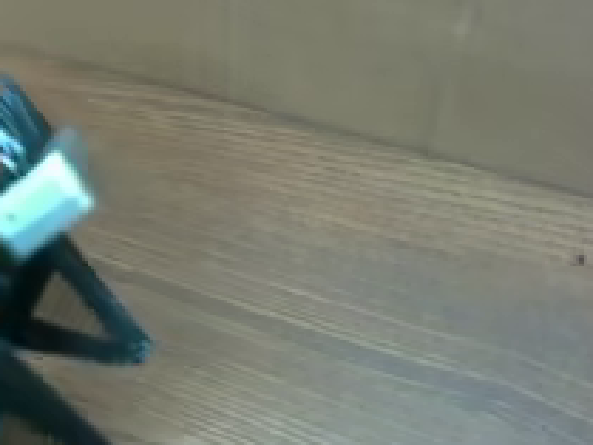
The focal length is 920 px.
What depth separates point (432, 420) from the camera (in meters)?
0.56

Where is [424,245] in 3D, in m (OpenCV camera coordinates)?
(0.078, 0.015, 0.627)

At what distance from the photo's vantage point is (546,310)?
1.971 ft

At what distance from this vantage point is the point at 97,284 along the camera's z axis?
1.346 ft

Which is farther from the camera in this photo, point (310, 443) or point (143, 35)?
point (143, 35)

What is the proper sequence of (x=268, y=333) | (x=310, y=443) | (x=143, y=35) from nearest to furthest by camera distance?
1. (x=310, y=443)
2. (x=268, y=333)
3. (x=143, y=35)

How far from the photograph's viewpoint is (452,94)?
0.63m

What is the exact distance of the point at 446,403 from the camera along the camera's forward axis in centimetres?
56.2

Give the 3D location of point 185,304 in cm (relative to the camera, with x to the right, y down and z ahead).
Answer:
(-7.2, 5.3, 59.3)

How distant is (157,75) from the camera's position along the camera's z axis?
0.70 meters

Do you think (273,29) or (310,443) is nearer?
(310,443)

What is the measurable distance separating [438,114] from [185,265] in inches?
7.59

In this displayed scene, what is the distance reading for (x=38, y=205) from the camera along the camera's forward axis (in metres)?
0.32

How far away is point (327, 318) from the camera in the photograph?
0.59 meters

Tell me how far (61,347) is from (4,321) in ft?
0.12

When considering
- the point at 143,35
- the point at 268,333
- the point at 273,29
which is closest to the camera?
the point at 268,333

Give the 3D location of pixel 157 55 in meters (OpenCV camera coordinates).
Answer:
(-0.104, -0.126, 0.687)

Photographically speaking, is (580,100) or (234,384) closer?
(234,384)

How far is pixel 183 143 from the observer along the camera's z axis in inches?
26.53

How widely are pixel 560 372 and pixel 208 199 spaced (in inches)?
9.53

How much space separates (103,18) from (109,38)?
0.77 inches

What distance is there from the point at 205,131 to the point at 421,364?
23.0 centimetres

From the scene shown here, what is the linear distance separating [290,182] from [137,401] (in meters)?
0.19
